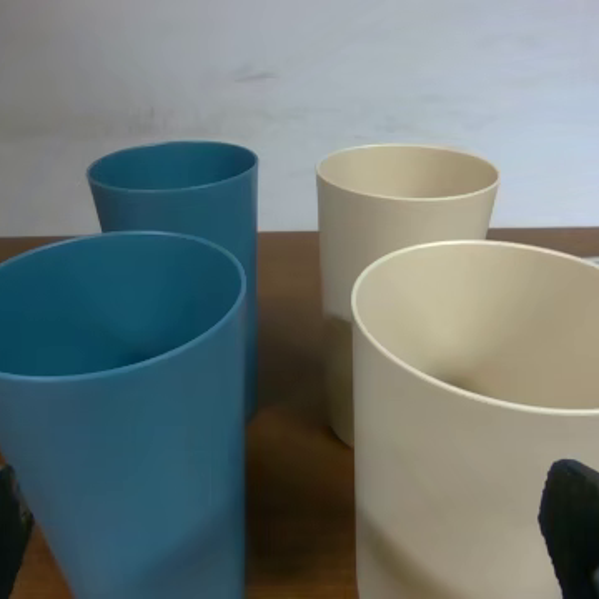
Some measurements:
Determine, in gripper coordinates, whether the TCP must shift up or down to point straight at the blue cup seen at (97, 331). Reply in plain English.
The gripper should go down.
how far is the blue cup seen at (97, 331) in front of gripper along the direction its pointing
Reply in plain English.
Roughly 112 mm.
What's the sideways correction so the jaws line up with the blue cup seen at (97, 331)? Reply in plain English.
Approximately 74 mm left.
